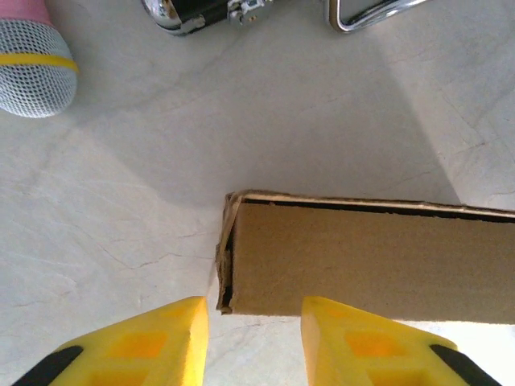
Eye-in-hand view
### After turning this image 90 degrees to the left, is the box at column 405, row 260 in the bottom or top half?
Top

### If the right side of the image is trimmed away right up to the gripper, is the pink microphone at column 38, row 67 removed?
No

